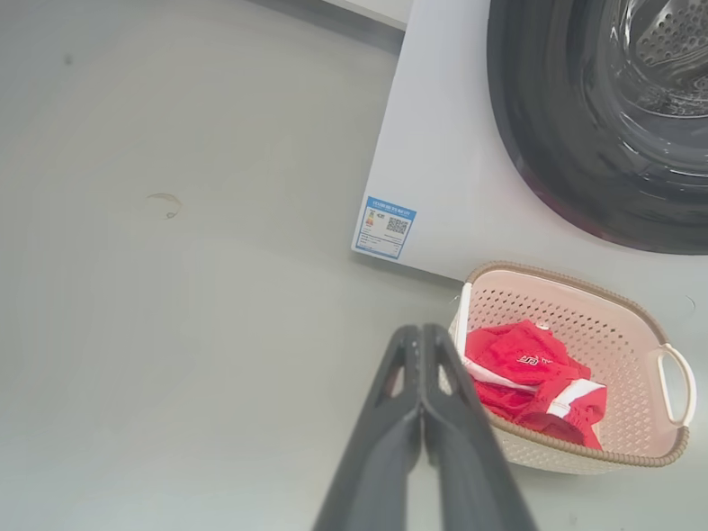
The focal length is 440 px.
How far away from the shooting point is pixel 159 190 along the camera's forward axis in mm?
753

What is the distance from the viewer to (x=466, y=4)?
1.302 feet

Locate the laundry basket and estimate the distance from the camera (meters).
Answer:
(618, 322), 0.578 meters

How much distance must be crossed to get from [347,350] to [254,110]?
544 millimetres

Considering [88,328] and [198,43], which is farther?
[198,43]

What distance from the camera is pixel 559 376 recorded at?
1.763 feet

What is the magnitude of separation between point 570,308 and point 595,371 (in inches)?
4.37

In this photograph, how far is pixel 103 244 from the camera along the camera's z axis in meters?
0.673

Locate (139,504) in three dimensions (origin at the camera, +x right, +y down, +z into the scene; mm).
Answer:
(-224, 251, 477)

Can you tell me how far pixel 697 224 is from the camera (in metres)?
0.444

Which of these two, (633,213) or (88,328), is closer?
(633,213)

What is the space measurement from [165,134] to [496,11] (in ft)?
2.097

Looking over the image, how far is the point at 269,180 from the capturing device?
31.90 inches

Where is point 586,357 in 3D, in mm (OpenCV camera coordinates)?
(358, 142, 627)

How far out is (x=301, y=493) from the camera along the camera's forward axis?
50.4 cm

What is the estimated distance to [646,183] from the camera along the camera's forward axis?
442mm

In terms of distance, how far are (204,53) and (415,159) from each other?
69.0cm
